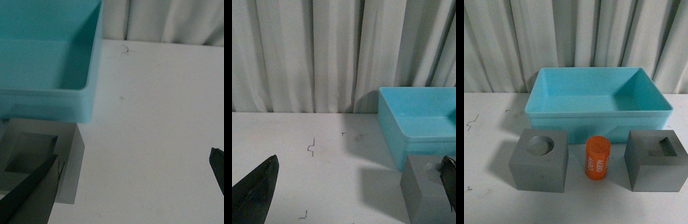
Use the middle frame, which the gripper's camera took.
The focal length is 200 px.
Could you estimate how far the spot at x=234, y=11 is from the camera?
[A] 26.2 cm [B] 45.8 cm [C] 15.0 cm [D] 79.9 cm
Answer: [B]
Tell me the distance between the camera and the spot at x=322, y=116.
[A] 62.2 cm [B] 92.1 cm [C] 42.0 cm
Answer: [A]
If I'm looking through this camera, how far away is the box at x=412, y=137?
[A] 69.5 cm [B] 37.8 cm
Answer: [B]
